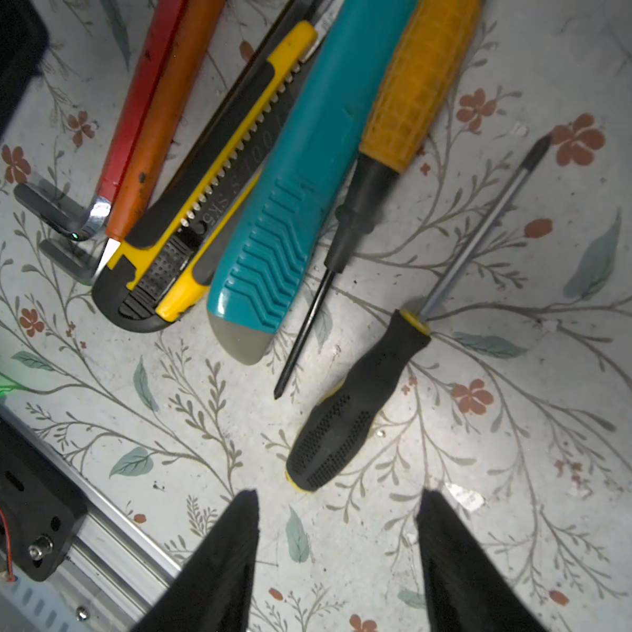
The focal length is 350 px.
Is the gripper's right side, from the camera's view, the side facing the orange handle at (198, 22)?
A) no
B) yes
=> A)
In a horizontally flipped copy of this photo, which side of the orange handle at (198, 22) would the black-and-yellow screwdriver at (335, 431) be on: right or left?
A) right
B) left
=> B)
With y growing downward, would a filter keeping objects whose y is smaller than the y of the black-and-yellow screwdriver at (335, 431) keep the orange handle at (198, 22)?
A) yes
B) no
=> A)
